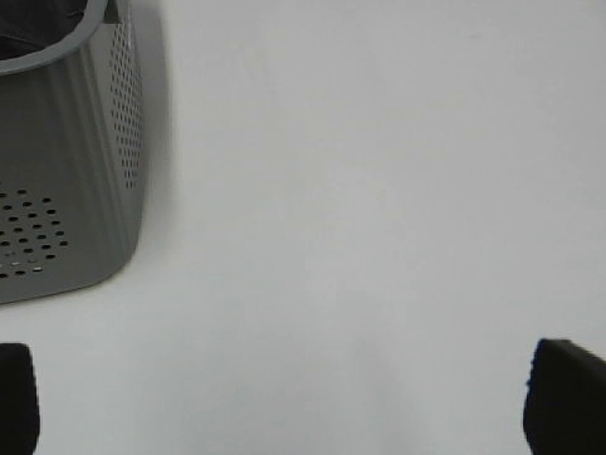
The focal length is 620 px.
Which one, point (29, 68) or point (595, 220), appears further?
point (595, 220)

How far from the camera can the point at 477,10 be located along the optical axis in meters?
0.69

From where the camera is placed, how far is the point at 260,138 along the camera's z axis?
53.5 centimetres

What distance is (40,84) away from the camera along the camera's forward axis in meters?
0.29

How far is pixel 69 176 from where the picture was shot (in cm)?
34.1

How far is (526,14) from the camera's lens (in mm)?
690

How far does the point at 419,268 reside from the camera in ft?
1.49

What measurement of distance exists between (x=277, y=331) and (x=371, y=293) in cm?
7.3

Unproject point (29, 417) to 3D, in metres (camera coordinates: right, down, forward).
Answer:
(-0.051, 0.035, 0.115)

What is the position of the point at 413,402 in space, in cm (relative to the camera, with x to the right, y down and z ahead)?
(6.8, 10.8, 38.7)

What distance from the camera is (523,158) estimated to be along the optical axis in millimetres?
538

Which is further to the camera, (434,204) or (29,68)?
(434,204)

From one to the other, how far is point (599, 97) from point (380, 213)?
0.886 feet

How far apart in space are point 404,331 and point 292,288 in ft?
0.27

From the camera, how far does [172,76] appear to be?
1.917 ft

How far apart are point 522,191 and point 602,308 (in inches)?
4.50

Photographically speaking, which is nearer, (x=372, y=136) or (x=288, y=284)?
(x=288, y=284)
